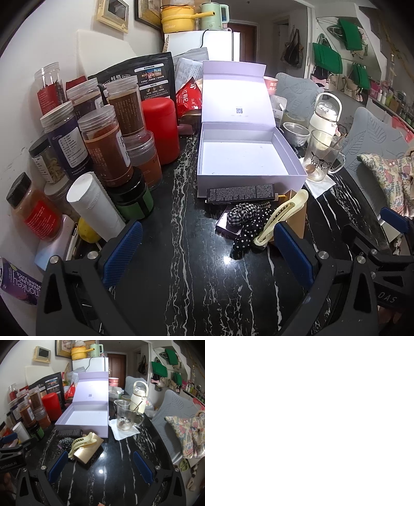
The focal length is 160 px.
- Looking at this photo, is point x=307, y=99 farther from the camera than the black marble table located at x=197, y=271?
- Yes
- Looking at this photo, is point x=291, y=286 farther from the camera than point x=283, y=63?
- No
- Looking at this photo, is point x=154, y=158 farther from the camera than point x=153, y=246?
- Yes
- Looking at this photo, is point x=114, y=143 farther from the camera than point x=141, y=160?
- No
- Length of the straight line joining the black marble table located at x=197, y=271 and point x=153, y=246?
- 8.3 cm
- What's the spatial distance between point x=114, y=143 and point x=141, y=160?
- 8.4 cm
